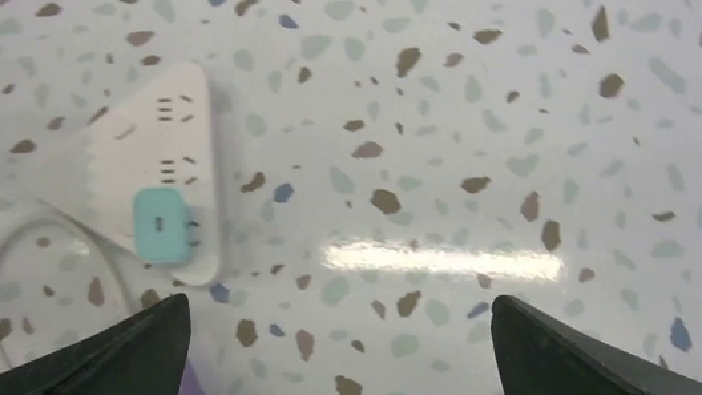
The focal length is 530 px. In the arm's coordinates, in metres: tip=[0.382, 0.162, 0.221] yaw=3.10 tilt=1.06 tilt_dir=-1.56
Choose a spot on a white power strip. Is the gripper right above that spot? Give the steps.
White power strip: at (152, 141)
Where the gripper would land: (368, 327)
Gap right in the picture ~ -0.137 m
Gap up in the picture ~ 0.117 m
Picture right, in the arm's axes = (cos(yaw), sin(yaw)) = (cos(3.10), sin(3.10)) = (-0.999, 0.042)
Picture up, in the arm's axes = (-sin(yaw), cos(yaw)) = (-0.042, -0.999)
Move = gap right * picture right + gap up * picture up = -0.137 * (-0.999, 0.042) + 0.117 * (-0.042, -0.999) = (0.132, -0.123) m
New position = tip + move = (0.382, 0.162) + (0.132, -0.123) = (0.514, 0.039) m
Distance to move = sqrt(0.132**2 + (-0.123)**2) = 0.180 m
Lined up (within 0.02 m)? 0.180 >= 0.02, so no
